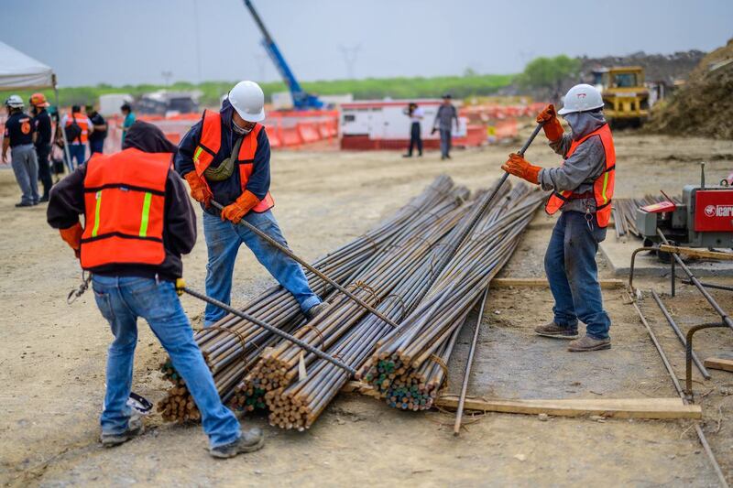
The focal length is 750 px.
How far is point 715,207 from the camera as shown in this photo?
7406mm

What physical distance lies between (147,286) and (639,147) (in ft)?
66.1

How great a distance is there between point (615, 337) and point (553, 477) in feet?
8.49

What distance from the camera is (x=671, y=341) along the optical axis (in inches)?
250

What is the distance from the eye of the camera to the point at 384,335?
5.93m

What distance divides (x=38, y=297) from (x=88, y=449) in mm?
4135

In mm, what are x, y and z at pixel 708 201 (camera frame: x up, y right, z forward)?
(414, 3364, 7410)

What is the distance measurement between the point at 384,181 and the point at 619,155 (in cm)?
689

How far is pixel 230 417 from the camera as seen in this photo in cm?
445

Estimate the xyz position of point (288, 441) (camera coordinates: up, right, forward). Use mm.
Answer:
(-1231, -487, 4688)

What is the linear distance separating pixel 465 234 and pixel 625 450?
3778 millimetres

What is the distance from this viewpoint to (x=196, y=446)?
181 inches

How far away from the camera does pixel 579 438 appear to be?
15.3 ft

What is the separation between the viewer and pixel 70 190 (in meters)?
4.25

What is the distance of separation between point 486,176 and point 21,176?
377 inches

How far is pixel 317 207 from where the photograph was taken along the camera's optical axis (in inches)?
554

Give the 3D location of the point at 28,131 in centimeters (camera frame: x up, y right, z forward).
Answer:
(209, -626, 1398)

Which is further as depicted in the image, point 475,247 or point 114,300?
point 475,247

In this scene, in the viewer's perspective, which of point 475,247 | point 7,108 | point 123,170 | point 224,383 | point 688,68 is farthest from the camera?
point 688,68

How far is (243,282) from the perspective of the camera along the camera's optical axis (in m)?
8.68

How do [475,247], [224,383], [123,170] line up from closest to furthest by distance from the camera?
[123,170] < [224,383] < [475,247]

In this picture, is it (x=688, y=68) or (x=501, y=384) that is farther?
(x=688, y=68)

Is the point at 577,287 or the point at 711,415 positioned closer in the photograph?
the point at 711,415
